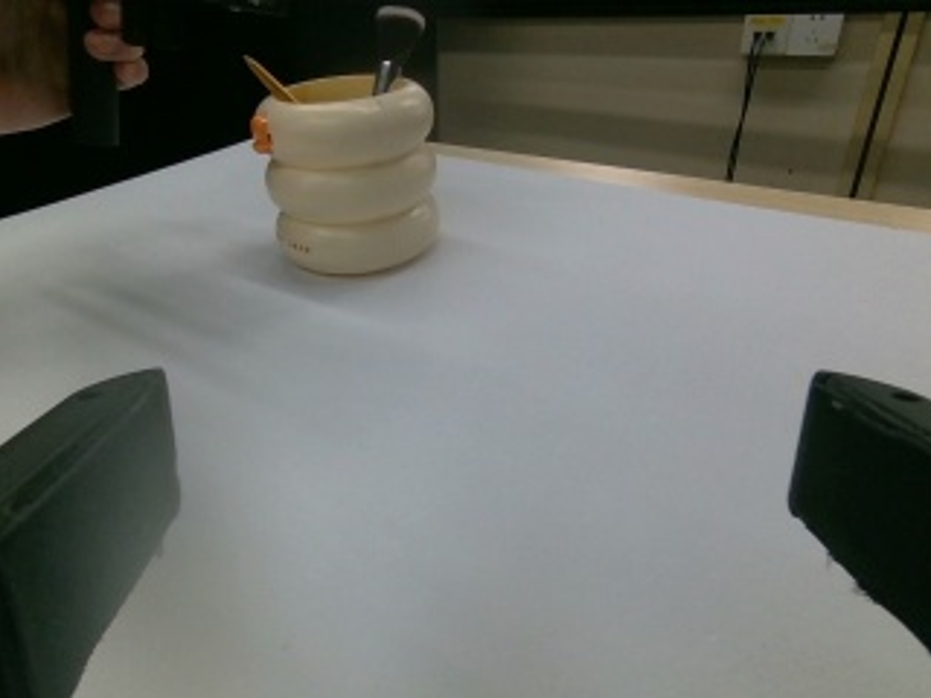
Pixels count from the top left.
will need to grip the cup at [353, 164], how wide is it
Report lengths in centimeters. I'd estimate 9.7cm.
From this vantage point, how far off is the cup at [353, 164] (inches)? 13.3in or so.
